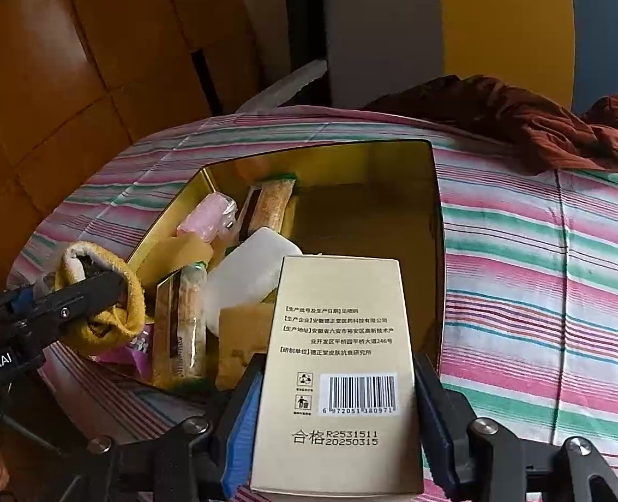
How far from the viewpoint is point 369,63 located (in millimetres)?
909

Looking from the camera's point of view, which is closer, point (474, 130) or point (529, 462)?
point (529, 462)

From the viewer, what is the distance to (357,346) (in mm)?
108

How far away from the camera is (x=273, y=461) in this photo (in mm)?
82

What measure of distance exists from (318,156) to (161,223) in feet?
0.614

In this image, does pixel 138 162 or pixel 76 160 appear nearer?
pixel 138 162

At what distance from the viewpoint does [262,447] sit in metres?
0.085

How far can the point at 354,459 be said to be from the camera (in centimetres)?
8.0

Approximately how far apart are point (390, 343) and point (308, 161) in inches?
11.74

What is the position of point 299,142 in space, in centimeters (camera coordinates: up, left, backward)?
(16.6, 1.7, -49.8)

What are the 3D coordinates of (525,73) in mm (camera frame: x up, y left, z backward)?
(490, -561, -669)

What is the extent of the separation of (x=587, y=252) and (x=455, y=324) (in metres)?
0.160

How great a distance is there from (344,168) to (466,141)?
0.585 feet

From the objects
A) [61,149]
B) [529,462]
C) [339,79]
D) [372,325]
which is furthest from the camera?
[339,79]

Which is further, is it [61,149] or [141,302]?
[61,149]

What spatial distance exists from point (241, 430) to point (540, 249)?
0.926 feet

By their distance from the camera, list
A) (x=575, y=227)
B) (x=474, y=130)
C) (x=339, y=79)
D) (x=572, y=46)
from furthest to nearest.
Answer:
1. (x=339, y=79)
2. (x=572, y=46)
3. (x=474, y=130)
4. (x=575, y=227)

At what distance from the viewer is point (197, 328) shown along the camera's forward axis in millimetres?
235

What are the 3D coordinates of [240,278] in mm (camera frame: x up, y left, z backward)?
(-21, 56, -268)

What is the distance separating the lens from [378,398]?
0.311 feet

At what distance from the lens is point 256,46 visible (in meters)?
1.330

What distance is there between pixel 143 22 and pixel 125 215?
844 mm

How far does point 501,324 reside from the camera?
20.7cm
